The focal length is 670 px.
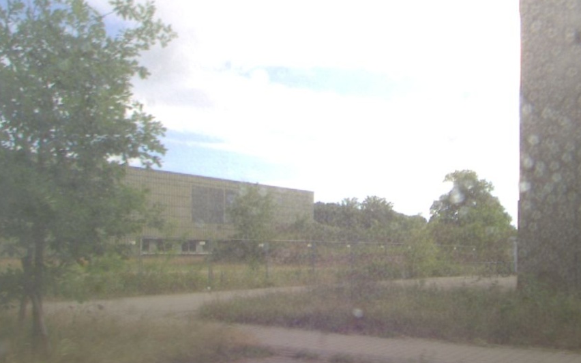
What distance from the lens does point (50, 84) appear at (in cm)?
884

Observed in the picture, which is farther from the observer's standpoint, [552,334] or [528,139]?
[528,139]

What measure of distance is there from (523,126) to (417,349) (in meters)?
9.81

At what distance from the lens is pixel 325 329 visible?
470 inches

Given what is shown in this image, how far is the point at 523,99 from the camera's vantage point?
17773mm

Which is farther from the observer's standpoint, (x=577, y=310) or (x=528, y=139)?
(x=528, y=139)

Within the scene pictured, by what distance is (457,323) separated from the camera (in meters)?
10.6

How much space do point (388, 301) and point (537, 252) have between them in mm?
5770

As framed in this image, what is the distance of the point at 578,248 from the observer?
16.5 meters

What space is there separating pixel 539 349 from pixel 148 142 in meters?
6.31

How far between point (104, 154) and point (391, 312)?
5339 millimetres

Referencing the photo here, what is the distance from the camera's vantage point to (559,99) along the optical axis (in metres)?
17.2

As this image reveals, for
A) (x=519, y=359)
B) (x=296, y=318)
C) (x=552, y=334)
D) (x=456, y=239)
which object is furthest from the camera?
(x=456, y=239)

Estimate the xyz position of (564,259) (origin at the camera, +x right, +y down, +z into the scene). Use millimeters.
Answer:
(7042, 1918, 16680)

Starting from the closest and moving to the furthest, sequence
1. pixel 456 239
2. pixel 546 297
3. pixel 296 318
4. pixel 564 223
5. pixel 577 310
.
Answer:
pixel 577 310 → pixel 546 297 → pixel 296 318 → pixel 564 223 → pixel 456 239

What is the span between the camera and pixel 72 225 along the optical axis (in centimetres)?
1002

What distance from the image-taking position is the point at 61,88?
9.37 metres

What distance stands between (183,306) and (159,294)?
606 cm

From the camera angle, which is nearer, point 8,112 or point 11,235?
point 11,235

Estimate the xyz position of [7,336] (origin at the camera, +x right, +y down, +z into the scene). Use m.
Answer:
(-3.68, 1.95, 8.86)

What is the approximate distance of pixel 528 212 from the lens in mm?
17352

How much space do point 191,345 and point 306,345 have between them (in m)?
2.05

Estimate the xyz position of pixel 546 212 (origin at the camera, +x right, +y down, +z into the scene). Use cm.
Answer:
(669, 77, 1708)
